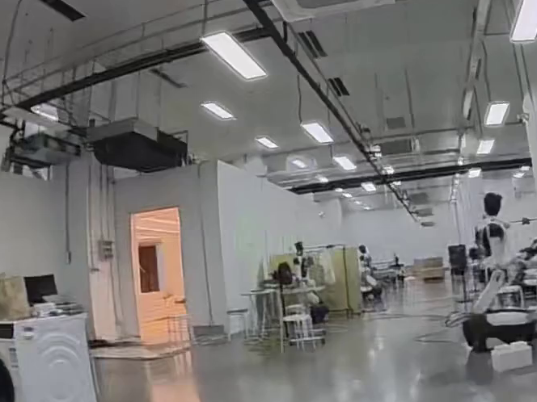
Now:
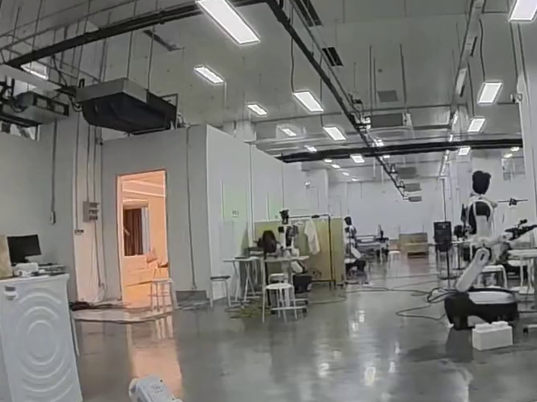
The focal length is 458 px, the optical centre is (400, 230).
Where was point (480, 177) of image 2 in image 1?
[492, 199]
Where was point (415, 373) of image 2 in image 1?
[436, 398]
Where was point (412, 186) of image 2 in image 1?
[425, 211]
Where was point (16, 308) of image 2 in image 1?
[35, 348]
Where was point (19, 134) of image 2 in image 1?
[32, 175]
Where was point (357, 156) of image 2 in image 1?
[368, 184]
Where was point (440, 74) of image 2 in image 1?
[446, 99]
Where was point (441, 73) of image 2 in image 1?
[447, 97]
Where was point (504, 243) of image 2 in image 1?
[519, 263]
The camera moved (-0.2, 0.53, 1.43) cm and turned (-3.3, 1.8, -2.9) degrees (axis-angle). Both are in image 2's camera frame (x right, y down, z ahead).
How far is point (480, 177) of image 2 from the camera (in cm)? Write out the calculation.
In image 1: (492, 199)
Lens distortion: small
Without the rotation = (492, 199) rotated by (3.3, -1.8, 2.9) degrees = (480, 177)
Shift in x = 480 - 480 = 0 px, too small to triangulate
Depth by eye ≈ 457.1 cm
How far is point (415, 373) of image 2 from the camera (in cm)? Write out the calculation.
In image 1: (436, 398)
Lens distortion: too large to triangulate
Depth by eye ≈ 320.0 cm
